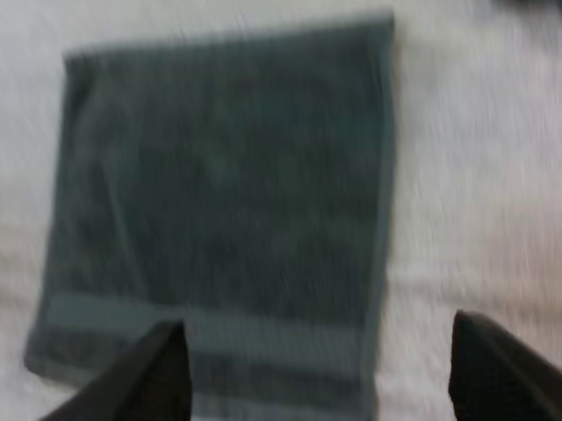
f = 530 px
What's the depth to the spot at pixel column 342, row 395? Roughly 333 mm from the viewpoint.
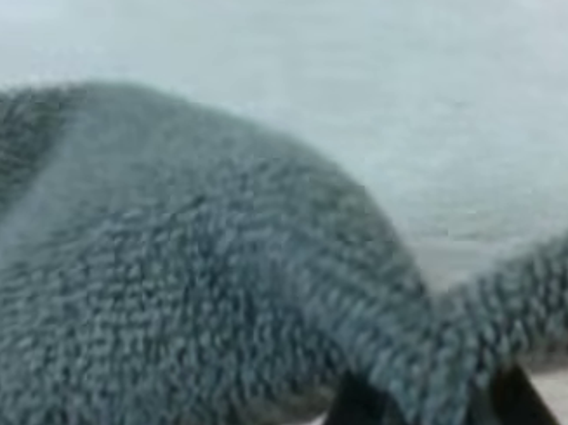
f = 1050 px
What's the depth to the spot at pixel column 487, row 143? Roughly 441 mm from the viewpoint.
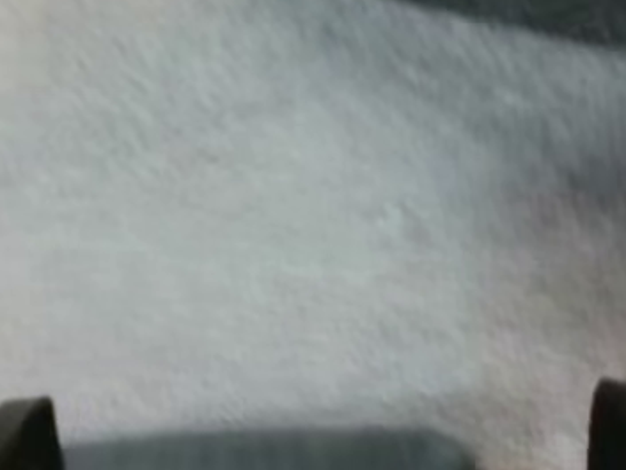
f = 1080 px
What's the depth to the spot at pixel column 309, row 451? Roughly 234 mm from the viewpoint.
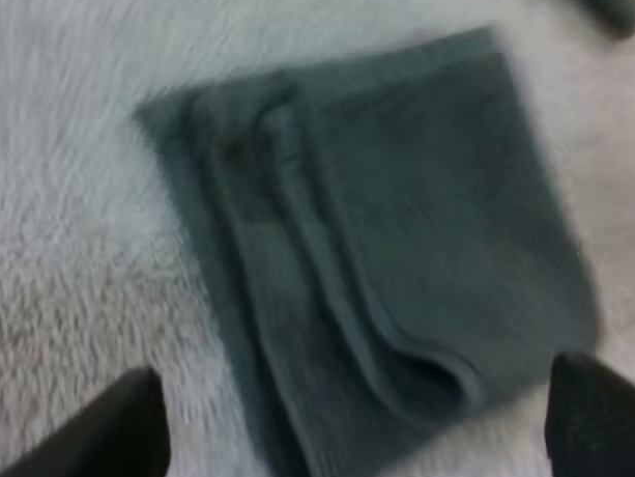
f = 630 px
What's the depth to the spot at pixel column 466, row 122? Roughly 257 mm from the viewpoint.
